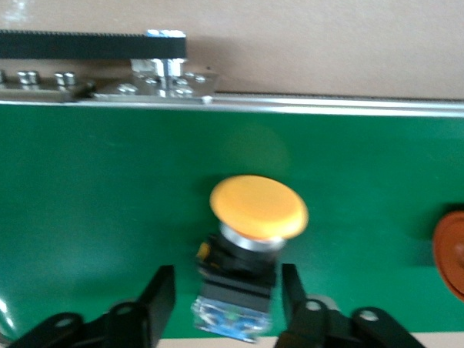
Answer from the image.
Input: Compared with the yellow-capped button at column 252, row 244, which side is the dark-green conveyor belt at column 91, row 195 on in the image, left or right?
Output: left
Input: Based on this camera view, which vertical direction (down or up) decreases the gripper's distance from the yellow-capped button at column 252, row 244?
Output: up
